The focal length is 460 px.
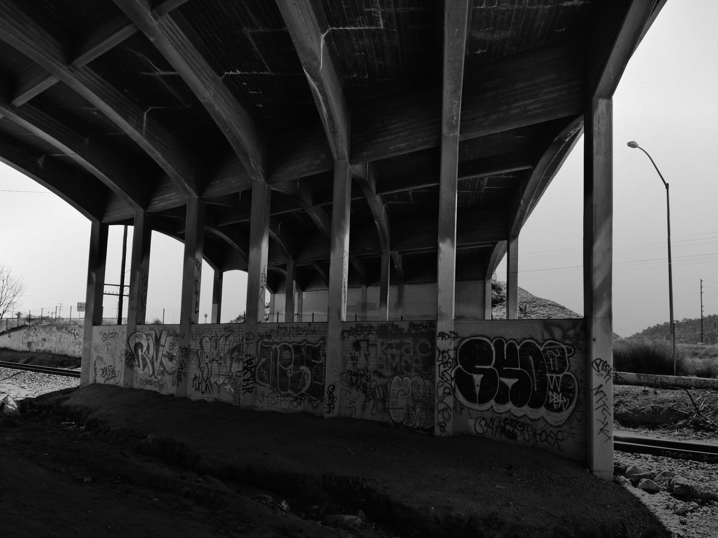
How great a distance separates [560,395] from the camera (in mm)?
9570

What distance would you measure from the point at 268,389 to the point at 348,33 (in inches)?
397

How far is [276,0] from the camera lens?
920 centimetres

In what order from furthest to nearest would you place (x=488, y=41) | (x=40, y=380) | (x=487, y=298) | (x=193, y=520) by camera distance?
(x=487, y=298), (x=40, y=380), (x=488, y=41), (x=193, y=520)

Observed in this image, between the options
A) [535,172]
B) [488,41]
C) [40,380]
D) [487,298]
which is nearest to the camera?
[488,41]

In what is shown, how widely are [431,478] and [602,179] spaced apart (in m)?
6.97

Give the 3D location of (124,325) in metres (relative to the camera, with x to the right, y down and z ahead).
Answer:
(-9.73, 2.36, 19.05)

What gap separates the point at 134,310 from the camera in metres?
18.8

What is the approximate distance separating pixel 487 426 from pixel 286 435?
15.9 feet

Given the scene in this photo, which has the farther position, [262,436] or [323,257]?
[323,257]

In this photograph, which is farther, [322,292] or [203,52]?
[322,292]

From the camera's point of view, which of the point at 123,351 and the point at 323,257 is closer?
the point at 123,351

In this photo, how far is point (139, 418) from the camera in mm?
13672

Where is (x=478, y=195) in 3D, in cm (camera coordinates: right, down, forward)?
(550, -339, 2111)

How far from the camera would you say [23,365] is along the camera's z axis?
29406 mm

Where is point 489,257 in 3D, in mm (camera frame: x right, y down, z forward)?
(8348, -733, 29297)

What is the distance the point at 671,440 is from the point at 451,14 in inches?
470

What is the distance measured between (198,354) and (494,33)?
1333cm

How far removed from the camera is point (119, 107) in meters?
13.5

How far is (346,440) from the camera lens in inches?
426

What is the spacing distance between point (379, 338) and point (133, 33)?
972 centimetres

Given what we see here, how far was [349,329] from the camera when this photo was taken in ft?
41.7

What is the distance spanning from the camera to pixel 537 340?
990 cm
